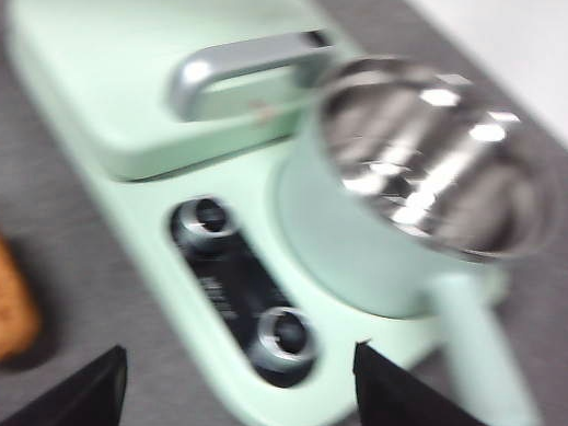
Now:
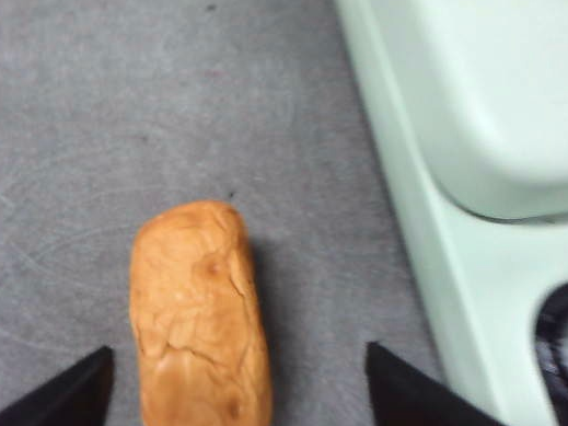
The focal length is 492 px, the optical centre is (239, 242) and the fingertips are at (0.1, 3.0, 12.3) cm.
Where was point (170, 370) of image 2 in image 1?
out of view
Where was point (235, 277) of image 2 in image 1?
out of view
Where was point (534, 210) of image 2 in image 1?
[158, 168]
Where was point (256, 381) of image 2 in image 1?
[15, 295]
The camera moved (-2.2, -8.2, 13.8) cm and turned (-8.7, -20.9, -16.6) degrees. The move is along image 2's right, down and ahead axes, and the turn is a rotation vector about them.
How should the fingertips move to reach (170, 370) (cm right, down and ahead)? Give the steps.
Match in image 1: out of view, so can't triangulate
Depth ≈ 16.0 cm
Right of the camera = (x - centre x) · depth / focal length = (170 - 239) · 16.0 / 492 = -2.2 cm
Down from the camera = (y - centre y) · depth / focal length = (370 - 242) · 16.0 / 492 = 4.2 cm
From the fingertips = (right, down, depth) - fingertips = (-2.2, 4.2, 16.0) - (0.1, 3.0, 12.3) = (-2.3, 1.2, 3.7) cm
Between the fingers? no
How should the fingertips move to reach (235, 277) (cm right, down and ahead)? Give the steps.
Match in image 1: out of view, so can't triangulate
Depth ≈ 16.9 cm
Right of the camera = (x - centre x) · depth / focal length = (235 - 239) · 16.9 / 492 = -0.1 cm
Down from the camera = (y - centre y) · depth / focal length = (277 - 242) · 16.9 / 492 = 1.2 cm
From the fingertips = (right, down, depth) - fingertips = (-0.1, 1.2, 16.9) - (0.1, 3.0, 12.3) = (-0.2, -1.8, 4.6) cm
Between the fingers? no
